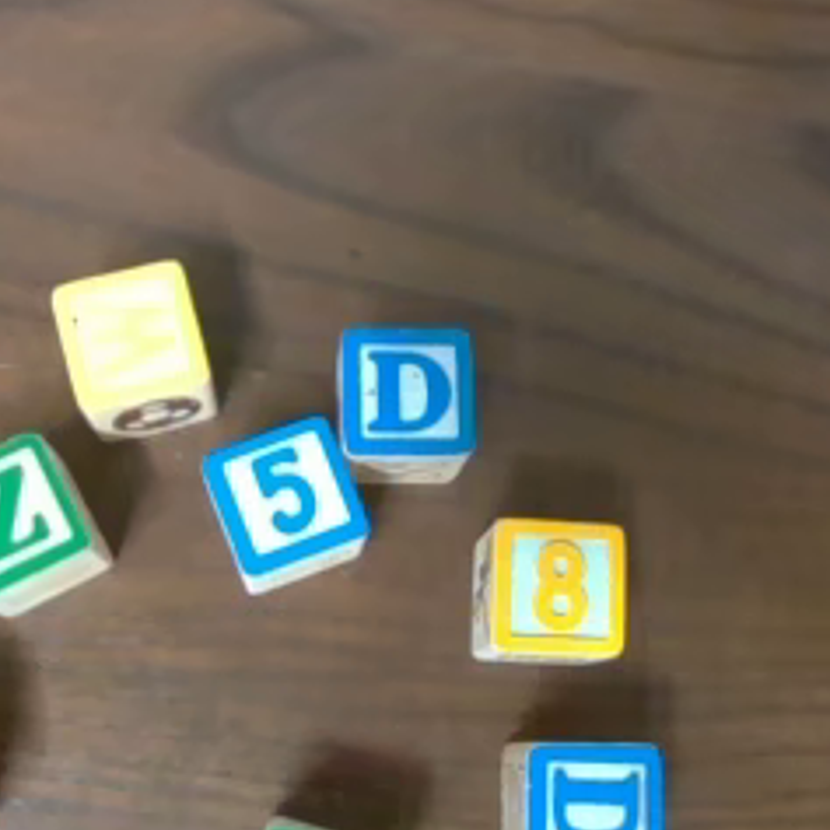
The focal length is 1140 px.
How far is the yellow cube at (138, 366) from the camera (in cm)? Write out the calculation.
True size: about 3.7 cm
Endpoints: (115, 274), (154, 430)
Size in pixels = sqrt((154 - 115)^2 + (430 - 274)^2) = 161 px
Depth = focal length * true size / size in pixels = 1140 * 3.7 / 161 = 26.2 cm
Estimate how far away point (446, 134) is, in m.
0.306
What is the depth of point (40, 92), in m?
0.297
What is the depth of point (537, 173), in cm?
30.7
